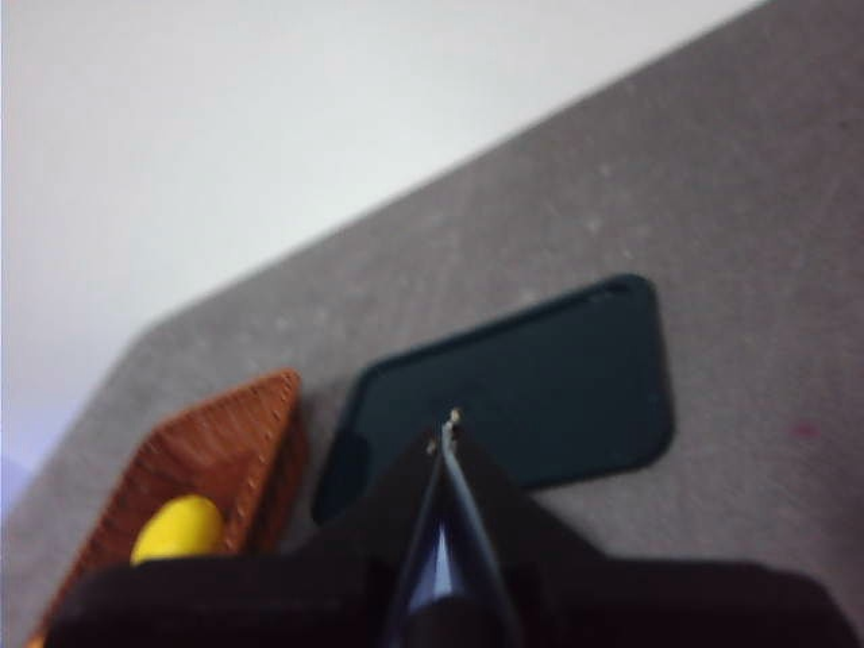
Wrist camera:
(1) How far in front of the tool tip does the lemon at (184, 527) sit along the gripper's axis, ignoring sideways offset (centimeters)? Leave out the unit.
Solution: 24.7
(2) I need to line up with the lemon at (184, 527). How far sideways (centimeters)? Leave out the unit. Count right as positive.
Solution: -18.3
